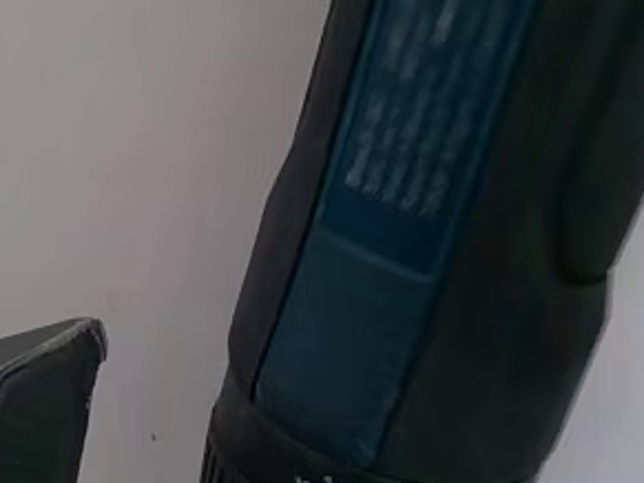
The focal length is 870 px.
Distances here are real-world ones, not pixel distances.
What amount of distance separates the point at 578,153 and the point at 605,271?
0.54 inches

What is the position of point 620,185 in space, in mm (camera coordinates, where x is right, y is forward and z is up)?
(29, 83, 5)

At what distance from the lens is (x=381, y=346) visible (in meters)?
0.09

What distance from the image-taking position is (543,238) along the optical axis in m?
0.08

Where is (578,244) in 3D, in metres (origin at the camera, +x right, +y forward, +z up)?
(0.025, 0.083, 0.000)

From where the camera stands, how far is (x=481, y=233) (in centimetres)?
8.2

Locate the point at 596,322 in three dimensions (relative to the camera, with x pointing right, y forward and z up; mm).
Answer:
(28, 88, -8)

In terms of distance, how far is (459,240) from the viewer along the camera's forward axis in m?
0.08

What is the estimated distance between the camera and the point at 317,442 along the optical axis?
0.300 ft

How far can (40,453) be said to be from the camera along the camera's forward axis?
81mm

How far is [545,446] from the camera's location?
0.307 ft

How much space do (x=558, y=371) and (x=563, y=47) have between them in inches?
1.31

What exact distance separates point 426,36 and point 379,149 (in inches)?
0.44

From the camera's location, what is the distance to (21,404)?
78 millimetres

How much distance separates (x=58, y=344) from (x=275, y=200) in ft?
0.09

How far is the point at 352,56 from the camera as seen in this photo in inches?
3.21

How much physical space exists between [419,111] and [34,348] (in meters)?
0.04
